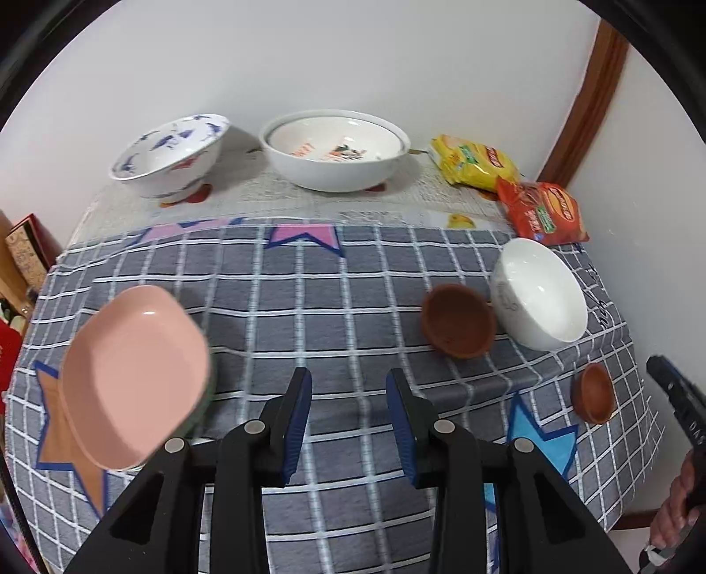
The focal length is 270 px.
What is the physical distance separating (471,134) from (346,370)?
50.4 centimetres

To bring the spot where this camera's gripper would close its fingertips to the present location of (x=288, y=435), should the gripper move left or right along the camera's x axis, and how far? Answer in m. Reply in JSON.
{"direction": "left", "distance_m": 0.018}

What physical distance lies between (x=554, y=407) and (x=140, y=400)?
389mm

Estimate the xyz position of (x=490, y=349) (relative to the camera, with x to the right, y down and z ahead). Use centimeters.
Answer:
(13.9, 4.1, 23.8)

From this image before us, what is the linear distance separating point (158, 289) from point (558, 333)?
0.390 meters

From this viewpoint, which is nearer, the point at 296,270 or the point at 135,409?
the point at 135,409

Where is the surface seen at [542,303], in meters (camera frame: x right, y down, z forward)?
(0.221, -0.005, 0.252)

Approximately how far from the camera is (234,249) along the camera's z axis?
25.3 cm

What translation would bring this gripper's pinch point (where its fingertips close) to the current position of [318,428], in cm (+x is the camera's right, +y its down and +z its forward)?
(-2.1, 5.1, 4.7)

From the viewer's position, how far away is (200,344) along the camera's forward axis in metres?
0.175

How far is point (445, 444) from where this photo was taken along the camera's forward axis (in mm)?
68

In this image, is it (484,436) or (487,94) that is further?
(487,94)

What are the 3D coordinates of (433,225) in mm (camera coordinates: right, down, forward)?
(104, -99, 309)

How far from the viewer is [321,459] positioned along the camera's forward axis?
0.173 metres

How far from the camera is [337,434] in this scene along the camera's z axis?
18.0 centimetres

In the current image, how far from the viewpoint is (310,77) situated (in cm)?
30.3

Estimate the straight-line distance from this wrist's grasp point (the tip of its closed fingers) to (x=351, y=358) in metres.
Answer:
0.089

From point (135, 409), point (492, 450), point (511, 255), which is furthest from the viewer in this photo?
point (511, 255)

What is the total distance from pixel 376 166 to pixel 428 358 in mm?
207

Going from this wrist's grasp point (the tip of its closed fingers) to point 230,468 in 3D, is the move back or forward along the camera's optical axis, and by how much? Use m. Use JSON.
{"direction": "back", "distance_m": 0.073}

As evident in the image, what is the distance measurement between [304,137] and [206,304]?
29.5 centimetres

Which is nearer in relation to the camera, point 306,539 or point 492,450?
point 492,450

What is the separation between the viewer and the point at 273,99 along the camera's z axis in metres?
0.323

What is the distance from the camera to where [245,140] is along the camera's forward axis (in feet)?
1.216

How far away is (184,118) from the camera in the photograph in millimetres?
294

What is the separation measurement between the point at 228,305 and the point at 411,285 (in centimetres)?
17.5

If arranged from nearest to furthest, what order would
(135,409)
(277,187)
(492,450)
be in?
(492,450)
(135,409)
(277,187)
